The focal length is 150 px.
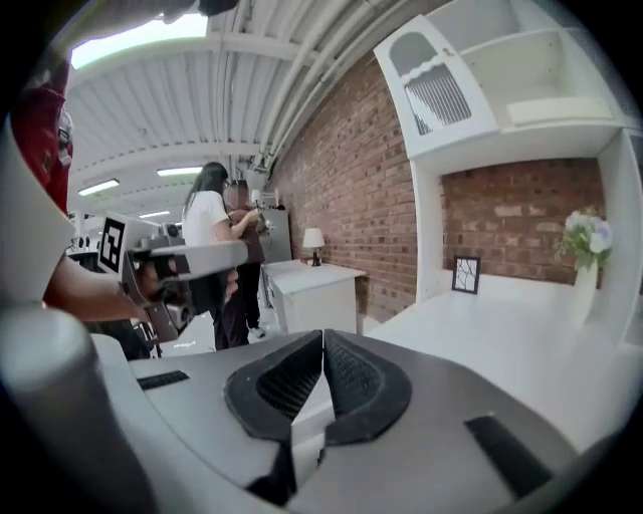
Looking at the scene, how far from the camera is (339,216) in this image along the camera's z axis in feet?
4.40

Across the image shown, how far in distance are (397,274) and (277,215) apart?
6.579 ft

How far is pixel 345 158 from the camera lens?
3.738 ft

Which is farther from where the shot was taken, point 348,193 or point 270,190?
point 270,190

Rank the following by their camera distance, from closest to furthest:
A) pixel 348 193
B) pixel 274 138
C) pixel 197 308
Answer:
pixel 197 308 < pixel 348 193 < pixel 274 138

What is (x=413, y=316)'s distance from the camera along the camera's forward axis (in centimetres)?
41.9

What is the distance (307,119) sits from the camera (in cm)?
154.6

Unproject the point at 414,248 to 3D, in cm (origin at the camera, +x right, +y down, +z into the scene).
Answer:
(51.6, -4.3, 77.8)

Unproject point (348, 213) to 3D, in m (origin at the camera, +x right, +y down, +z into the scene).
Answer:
(0.210, -0.359, 1.227)

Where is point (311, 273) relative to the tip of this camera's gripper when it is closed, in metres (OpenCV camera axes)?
(-0.084, 0.090, 1.118)

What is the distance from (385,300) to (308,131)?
2057 millimetres

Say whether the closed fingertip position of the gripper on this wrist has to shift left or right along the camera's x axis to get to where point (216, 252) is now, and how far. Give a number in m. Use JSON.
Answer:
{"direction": "left", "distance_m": 0.099}

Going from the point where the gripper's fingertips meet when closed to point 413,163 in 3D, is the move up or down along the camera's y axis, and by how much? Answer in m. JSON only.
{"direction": "up", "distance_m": 0.374}

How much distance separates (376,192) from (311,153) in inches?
44.24

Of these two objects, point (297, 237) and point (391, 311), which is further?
point (297, 237)

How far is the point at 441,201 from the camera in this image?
0.60m

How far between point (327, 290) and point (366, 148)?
1.05m

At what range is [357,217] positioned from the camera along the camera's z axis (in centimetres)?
114.7

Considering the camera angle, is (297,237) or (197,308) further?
(297,237)

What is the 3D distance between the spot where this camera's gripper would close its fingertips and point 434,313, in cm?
49.7

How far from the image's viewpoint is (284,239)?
2384mm

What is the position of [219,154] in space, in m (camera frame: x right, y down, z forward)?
(-1.871, -1.849, 2.108)

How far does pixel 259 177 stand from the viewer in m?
3.15

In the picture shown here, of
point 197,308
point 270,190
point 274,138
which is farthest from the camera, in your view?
point 270,190

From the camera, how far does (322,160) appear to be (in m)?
1.43

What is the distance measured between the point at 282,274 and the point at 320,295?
47.0 centimetres

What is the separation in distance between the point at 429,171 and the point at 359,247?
74.7 centimetres
